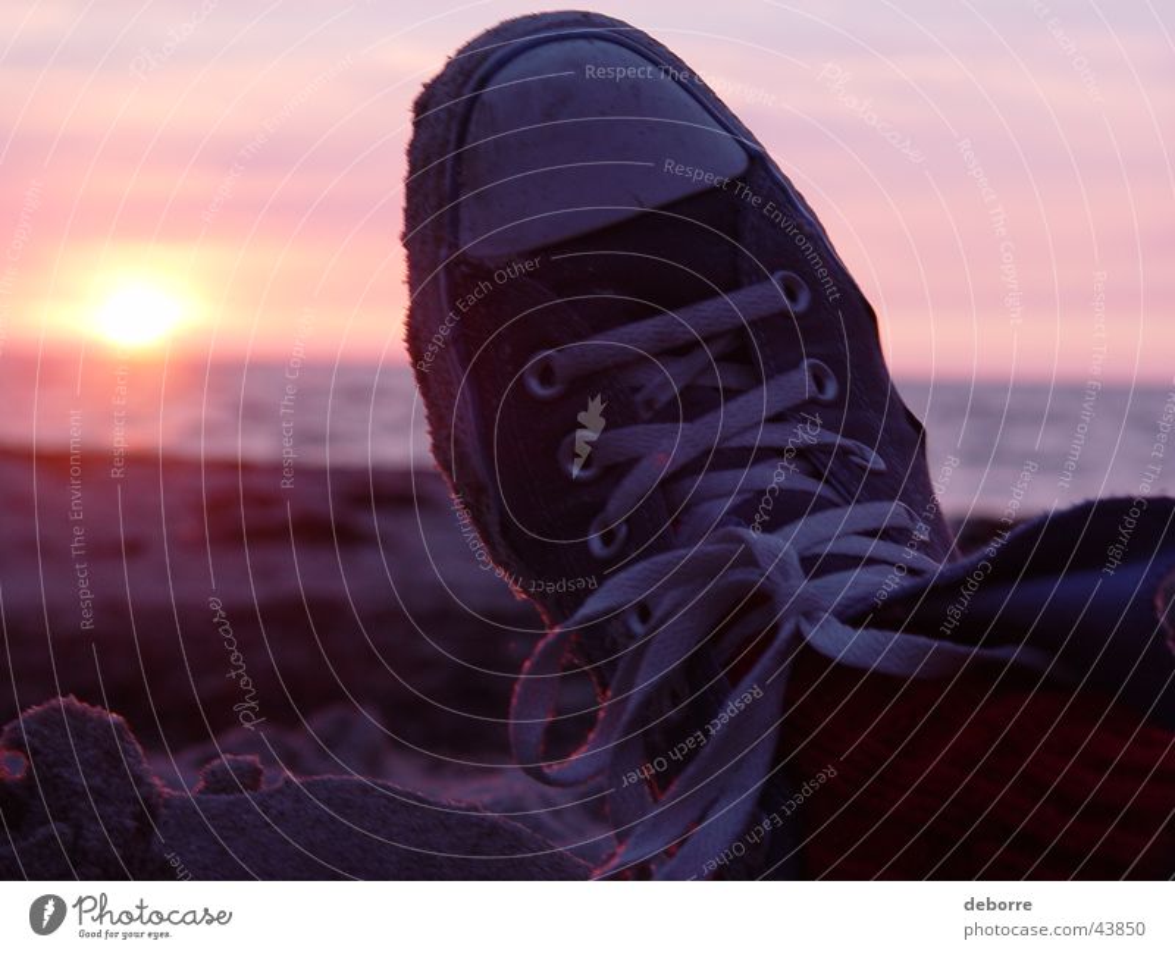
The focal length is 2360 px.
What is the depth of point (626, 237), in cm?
60.6
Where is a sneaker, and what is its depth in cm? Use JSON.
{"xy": [657, 423], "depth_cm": 59.1}
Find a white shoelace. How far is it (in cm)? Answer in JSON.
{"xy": [718, 593], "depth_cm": 53.2}
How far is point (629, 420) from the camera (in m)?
0.59
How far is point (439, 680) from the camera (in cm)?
76.7
